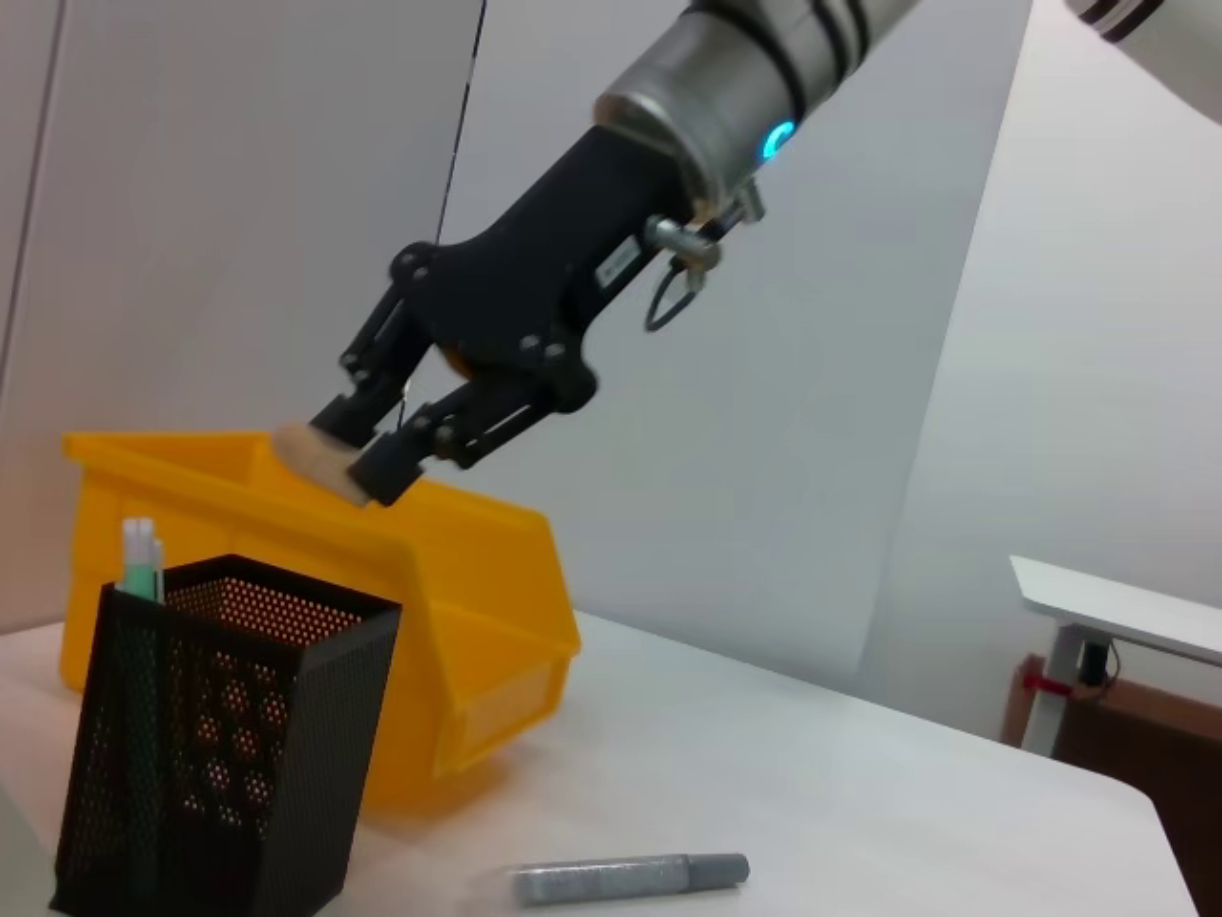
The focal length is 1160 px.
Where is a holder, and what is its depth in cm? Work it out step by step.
Location: (220, 747)
Opposite edges: (79, 717), (365, 779)
Size in the image = √((365 − 79)² + (779 − 717)²) = 293 px
Actual size ≈ 9.8 cm
Depth = focal length × actual size / size in the image = 1160 × 9.8 / 293 = 38.8 cm
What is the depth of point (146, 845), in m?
0.37
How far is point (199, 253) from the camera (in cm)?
68.0
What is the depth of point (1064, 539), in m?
2.69
